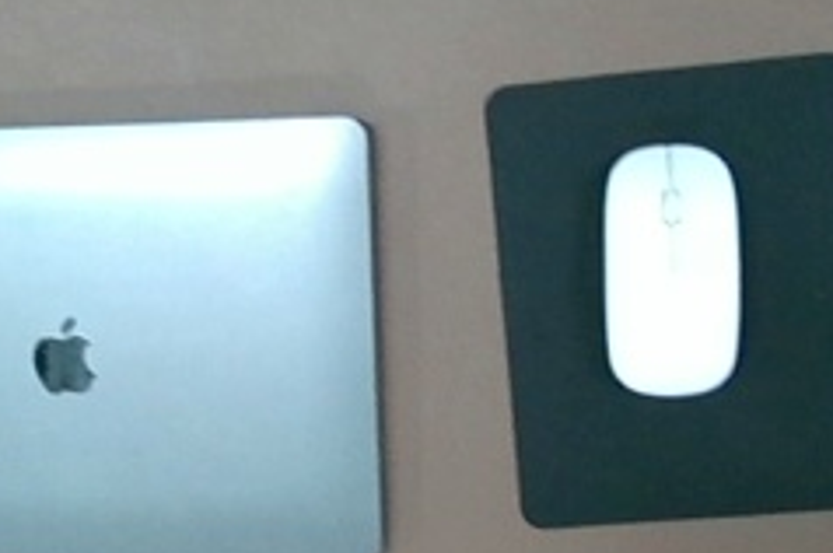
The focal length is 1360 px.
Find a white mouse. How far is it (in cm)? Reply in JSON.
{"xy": [673, 208], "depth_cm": 59.7}
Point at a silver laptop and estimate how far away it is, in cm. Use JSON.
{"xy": [68, 348], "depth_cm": 65.2}
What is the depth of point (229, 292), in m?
0.639
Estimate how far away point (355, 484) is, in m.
0.649
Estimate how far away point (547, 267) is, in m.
0.631
